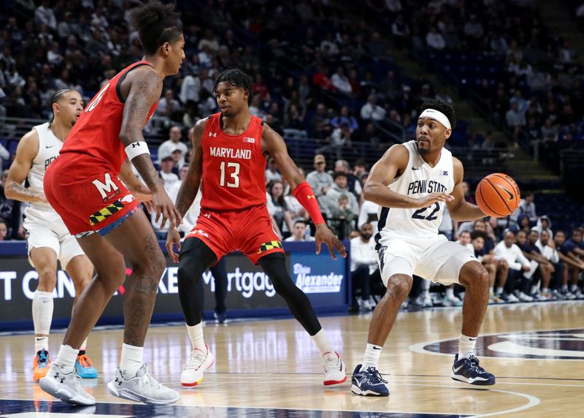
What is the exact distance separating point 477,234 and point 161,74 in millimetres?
12088

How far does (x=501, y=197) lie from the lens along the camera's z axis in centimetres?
667

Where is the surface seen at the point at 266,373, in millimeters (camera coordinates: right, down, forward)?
(-191, 1251, 7191)

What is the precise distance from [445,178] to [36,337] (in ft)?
10.9

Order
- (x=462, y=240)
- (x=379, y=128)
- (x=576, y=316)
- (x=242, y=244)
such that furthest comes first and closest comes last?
(x=379, y=128) > (x=462, y=240) > (x=576, y=316) > (x=242, y=244)

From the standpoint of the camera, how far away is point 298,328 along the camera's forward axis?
1215cm

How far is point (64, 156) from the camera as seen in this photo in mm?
5387

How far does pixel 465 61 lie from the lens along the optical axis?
2783 cm

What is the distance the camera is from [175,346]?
9641mm

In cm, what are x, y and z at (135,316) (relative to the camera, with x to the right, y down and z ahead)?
(-87, 60, 528)

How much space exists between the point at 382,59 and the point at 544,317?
1460 cm

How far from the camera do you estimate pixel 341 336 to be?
1065cm

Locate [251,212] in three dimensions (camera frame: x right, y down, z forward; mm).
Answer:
(-291, 24, 6797)

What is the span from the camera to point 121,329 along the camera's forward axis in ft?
40.2

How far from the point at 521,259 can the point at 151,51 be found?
1358cm

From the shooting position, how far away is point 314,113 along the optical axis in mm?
21156

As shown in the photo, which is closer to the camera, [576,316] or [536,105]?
[576,316]

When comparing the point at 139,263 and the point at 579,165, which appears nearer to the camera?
the point at 139,263

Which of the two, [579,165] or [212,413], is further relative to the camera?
[579,165]

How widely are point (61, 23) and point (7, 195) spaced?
1216 cm

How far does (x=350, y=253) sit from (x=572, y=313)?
3.55 m

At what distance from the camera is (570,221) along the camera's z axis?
22578 millimetres

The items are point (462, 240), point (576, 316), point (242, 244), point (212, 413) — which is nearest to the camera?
point (212, 413)
